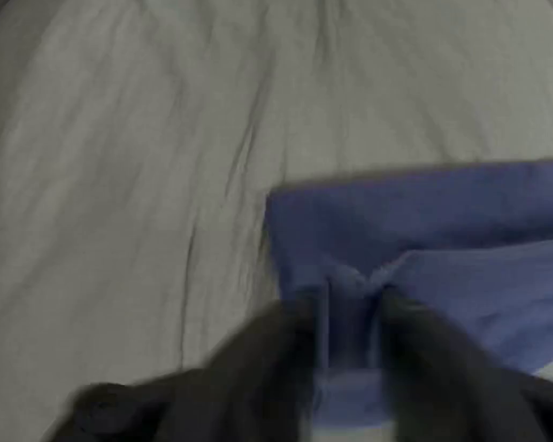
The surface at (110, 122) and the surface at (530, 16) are 23.7 in apart.
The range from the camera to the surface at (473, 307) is 5.6 in.
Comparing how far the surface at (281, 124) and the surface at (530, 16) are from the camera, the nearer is the surface at (281, 124).
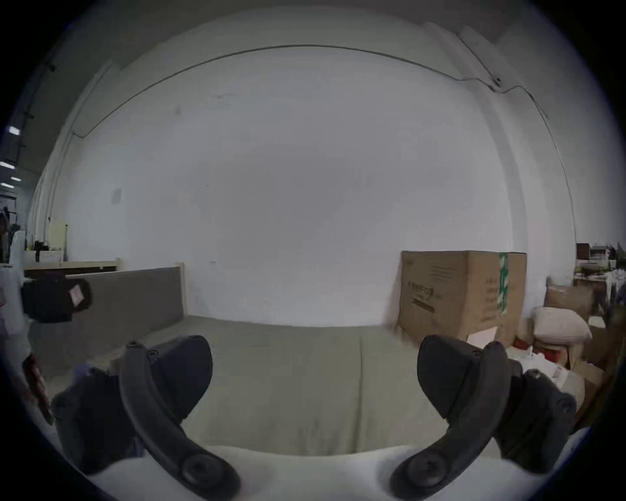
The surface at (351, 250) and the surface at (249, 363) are 33.5 in apart.
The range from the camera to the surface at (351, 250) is 45.1 in.
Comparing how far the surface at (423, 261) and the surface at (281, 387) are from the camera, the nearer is the surface at (281, 387).
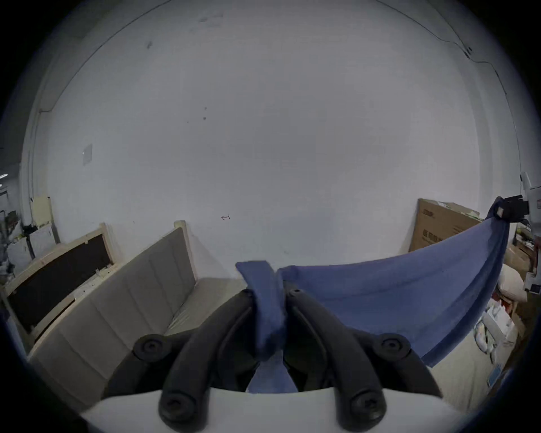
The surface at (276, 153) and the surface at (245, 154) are 6.1 in apart.
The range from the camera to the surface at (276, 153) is 29.5 in.
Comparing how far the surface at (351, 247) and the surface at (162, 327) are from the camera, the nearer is the surface at (162, 327).
